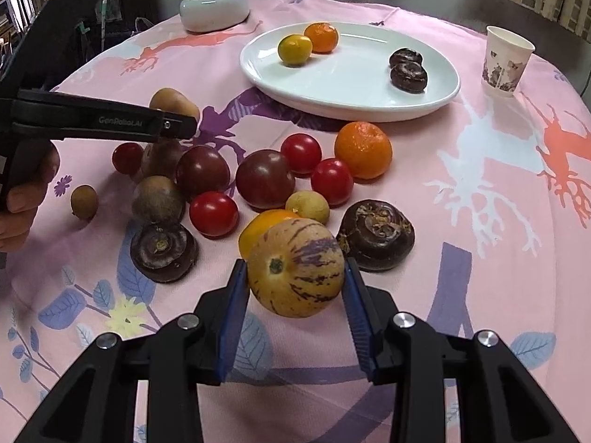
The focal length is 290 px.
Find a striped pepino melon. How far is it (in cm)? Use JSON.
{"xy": [297, 263], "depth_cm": 10.2}
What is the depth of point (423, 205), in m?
0.196
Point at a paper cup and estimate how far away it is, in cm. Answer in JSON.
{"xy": [507, 50], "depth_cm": 24.9}
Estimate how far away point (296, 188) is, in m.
0.210
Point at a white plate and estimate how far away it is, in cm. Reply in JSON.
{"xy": [346, 83], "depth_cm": 30.0}
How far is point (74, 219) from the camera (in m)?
0.195
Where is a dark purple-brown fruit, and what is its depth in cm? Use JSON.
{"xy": [375, 235], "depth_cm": 15.6}
